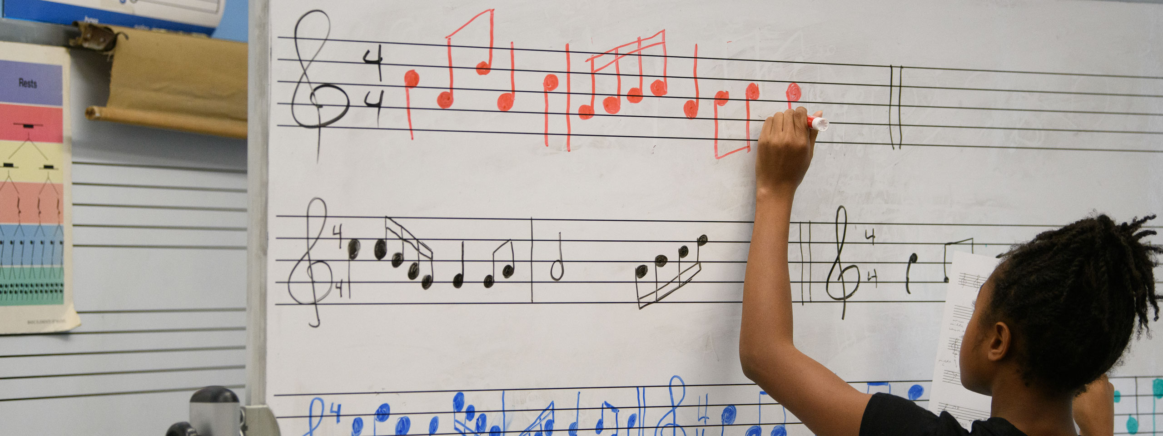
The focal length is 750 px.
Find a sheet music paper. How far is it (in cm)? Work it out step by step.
Pixel: (952, 335)
Opposite edges: (957, 421), (966, 254)
Apparent span = √((966 − 957)² + (421 − 254)²) = 167 px
True span ≈ 24.0 cm
Depth = focal length × true span ÷ apparent span = 750 × 24.0 ÷ 167 = 107.8 cm
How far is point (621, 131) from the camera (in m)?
0.988
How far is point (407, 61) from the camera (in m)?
0.934
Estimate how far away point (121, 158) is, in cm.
143.1
